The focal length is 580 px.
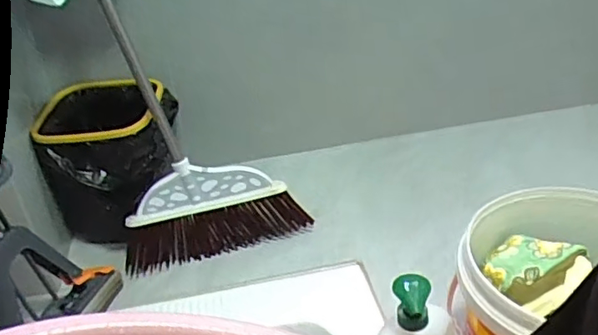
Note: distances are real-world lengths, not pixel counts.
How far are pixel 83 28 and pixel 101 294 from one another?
19.28 inches

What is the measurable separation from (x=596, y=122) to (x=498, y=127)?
0.24m

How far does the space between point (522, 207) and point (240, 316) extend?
0.51m

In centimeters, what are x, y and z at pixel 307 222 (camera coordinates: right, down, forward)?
(1.8, 11.0, 116.1)

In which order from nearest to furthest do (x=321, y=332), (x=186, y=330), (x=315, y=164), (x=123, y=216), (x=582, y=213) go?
(x=186, y=330) < (x=582, y=213) < (x=321, y=332) < (x=123, y=216) < (x=315, y=164)

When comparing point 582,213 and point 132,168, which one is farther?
point 132,168

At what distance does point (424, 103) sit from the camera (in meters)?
1.51

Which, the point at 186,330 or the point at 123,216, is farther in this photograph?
the point at 123,216

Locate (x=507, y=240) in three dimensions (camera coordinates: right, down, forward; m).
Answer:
(0.278, 0.097, 0.766)

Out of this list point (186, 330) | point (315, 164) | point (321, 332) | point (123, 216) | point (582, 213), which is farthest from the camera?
point (315, 164)

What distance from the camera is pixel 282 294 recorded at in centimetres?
103.5

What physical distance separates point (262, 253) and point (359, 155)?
40.1cm

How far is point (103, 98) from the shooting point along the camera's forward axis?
3.906ft

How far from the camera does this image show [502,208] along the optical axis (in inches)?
30.65

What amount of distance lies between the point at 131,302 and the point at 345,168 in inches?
22.84

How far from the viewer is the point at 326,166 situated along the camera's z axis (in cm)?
135.2

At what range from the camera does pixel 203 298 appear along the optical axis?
1.04 m

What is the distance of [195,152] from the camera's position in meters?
1.41

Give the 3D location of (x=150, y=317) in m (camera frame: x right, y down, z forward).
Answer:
(-0.138, 0.140, 0.535)

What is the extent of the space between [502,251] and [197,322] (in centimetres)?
41.1

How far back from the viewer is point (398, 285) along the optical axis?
2.205 feet

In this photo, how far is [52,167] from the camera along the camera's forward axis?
3.477 ft

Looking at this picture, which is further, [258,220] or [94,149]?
[258,220]
